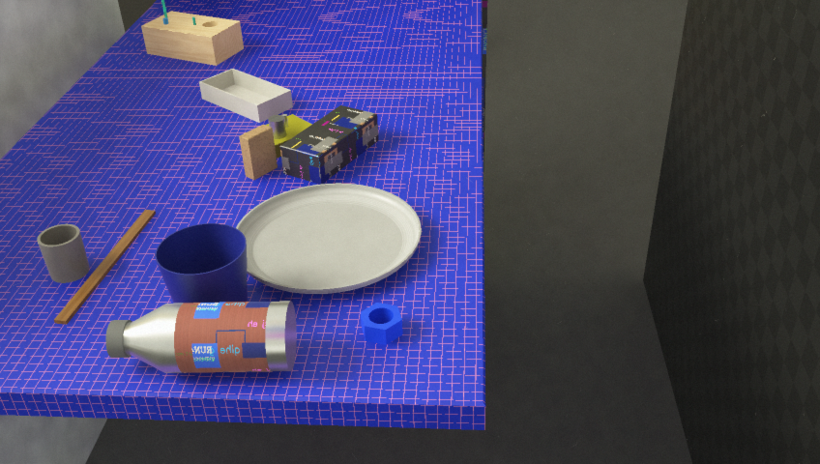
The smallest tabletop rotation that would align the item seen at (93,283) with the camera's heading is 12 degrees.
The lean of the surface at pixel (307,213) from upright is 90 degrees.
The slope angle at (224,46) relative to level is 90 degrees.
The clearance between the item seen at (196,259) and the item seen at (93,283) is 9 cm.
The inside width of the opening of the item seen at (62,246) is 3 cm.
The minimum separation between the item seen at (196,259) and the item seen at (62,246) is 11 cm.
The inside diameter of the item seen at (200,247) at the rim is 7 cm.
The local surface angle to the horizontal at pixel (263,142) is 90 degrees.
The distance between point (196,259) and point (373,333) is 18 cm.
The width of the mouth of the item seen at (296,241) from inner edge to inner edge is 18 cm.
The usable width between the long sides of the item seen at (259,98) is 5 cm.
